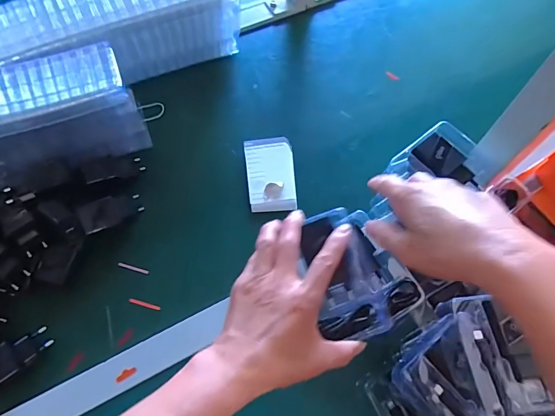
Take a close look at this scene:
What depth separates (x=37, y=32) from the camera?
0.480 meters

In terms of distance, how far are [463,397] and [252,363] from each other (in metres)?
0.179

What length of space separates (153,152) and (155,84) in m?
0.126

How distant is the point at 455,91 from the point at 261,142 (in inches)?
11.52

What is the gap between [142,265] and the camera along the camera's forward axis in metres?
0.490

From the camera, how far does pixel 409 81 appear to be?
61.0cm

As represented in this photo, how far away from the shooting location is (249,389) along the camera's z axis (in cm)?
28.8

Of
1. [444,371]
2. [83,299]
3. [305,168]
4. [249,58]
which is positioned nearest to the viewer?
[444,371]

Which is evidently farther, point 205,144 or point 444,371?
point 205,144

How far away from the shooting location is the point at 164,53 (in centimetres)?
58.5

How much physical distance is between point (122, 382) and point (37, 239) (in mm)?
197

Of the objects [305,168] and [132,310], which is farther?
[305,168]

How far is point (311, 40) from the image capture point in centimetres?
67.4

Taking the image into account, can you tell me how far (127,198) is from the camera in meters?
0.510

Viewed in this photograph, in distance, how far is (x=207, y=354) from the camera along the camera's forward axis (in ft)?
0.998

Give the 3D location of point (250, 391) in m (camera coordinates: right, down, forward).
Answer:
(-0.020, 0.137, 0.288)

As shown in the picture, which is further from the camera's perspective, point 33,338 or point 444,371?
point 33,338

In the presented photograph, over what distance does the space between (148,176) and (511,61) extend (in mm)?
537

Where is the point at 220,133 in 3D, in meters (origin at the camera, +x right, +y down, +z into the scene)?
(-0.086, -0.112, 0.588)

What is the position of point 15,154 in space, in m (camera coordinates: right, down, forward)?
(-0.337, -0.069, 0.501)

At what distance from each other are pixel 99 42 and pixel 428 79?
472 millimetres

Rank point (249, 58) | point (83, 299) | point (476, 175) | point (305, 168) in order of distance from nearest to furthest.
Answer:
point (476, 175) → point (83, 299) → point (305, 168) → point (249, 58)

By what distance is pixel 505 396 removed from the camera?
0.297m
